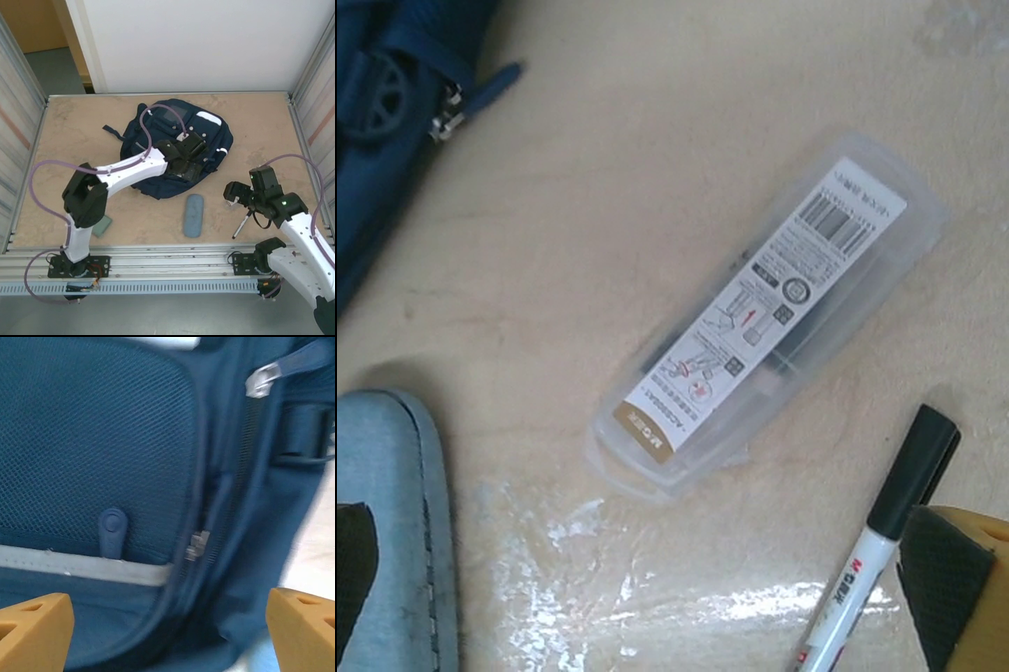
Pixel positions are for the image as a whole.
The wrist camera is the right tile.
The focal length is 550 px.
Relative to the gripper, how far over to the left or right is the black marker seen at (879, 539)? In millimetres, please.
Right: 76 mm.

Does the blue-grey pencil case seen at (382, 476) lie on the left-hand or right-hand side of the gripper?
Left.

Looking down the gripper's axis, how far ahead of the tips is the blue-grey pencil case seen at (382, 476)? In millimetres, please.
92 mm.

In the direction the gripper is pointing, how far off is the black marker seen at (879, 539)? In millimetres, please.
58 mm.

